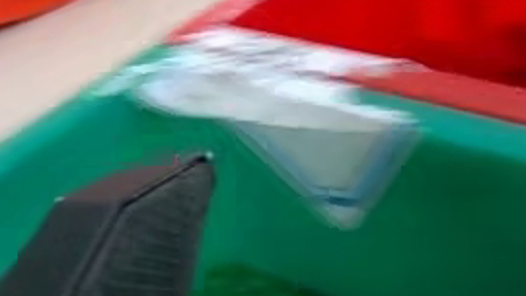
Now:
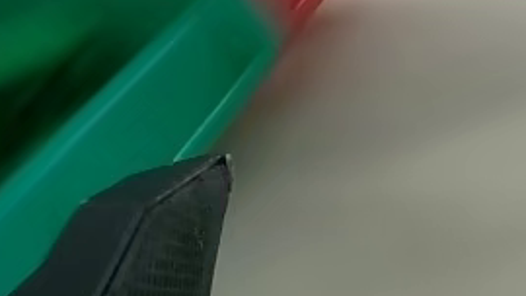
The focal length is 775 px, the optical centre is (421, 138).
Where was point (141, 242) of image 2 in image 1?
on the gripper
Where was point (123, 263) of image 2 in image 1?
on the gripper
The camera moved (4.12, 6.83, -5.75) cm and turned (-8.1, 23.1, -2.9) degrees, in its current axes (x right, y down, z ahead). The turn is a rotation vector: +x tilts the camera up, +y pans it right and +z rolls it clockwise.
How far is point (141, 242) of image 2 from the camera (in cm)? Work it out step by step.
Same point in image 1: it moves with the camera, so can't triangulate
Depth by eye ≈ 7.0 cm
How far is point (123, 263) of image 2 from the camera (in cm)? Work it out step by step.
Same point in image 1: it moves with the camera, so can't triangulate
Depth by eye ≈ 6.7 cm
